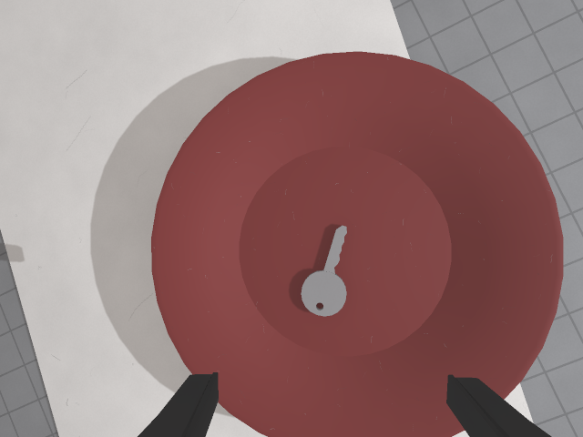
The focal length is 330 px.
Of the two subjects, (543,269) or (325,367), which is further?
(325,367)

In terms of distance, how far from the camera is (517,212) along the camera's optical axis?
15.3 centimetres

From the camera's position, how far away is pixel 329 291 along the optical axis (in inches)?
6.74

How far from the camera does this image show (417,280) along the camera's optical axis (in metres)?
0.169

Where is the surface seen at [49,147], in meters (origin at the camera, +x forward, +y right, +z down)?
(0.198, -0.147, -0.043)

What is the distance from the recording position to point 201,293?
174 mm

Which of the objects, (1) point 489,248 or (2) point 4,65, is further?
(2) point 4,65

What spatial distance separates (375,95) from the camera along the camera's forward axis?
16.2 centimetres

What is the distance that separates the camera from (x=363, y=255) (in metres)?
0.172

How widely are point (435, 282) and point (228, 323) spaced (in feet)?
0.363

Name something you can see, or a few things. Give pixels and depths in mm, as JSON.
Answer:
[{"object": "key", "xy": [326, 282], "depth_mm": 171}, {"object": "plate", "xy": [406, 255], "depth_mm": 170}]

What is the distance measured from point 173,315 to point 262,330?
0.155ft

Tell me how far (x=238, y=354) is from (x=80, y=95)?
6.99 inches

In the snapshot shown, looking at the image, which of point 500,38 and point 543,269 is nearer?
point 543,269

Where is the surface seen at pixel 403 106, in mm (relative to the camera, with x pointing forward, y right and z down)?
(161, 55, -55)

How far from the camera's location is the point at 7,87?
202 mm

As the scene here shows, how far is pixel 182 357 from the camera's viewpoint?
16.7 cm

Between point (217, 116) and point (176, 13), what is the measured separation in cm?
7.7
